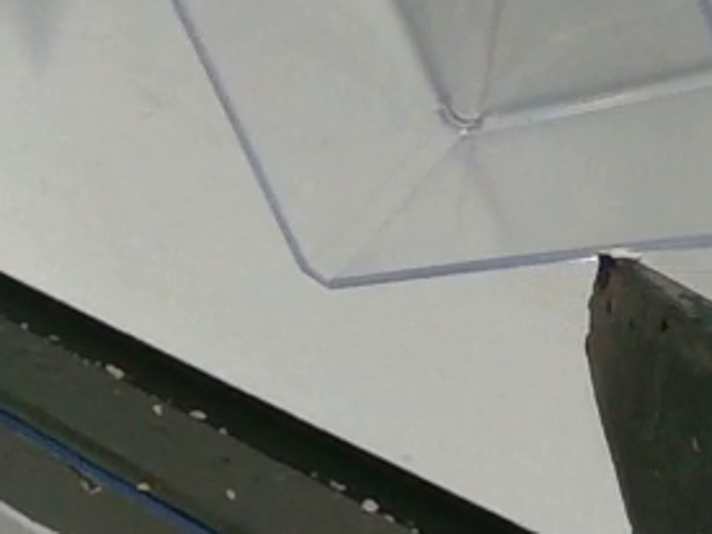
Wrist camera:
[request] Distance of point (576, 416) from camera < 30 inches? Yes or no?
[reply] yes
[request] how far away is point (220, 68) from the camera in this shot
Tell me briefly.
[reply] Approximately 11.4 inches.
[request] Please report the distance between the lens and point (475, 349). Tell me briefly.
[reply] I'd estimate 11.7 inches.
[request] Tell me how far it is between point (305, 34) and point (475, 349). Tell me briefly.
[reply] Looks like 3.7 inches.
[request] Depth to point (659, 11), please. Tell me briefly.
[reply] Its depth is about 8.6 inches.
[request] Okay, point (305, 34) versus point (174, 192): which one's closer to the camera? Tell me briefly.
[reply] Point (305, 34) is closer to the camera.
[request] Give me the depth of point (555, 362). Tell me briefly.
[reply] Estimated at 11.3 inches.
